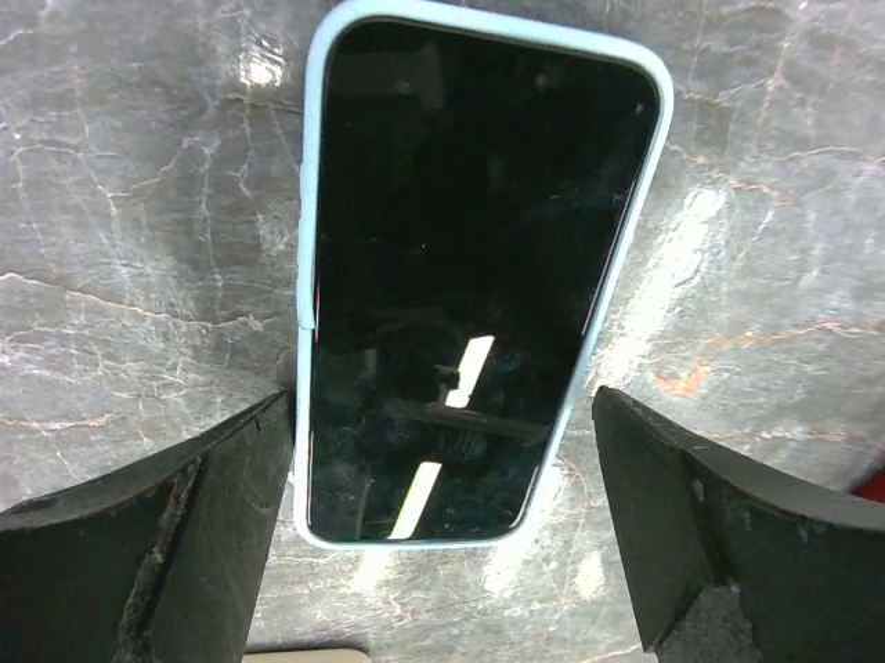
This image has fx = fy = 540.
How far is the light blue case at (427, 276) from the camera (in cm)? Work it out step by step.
Real size ≈ 7.8 cm
Edges: (297, 270), (614, 285)
Size in the image = √((614 - 297)² + (285 - 270)²) = 317 px
Distance from the camera = focal length · real size / size in the image = 540 · 7.8 / 317 = 13.3 cm
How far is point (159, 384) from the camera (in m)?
0.14
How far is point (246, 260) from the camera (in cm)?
12.7
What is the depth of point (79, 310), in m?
0.13
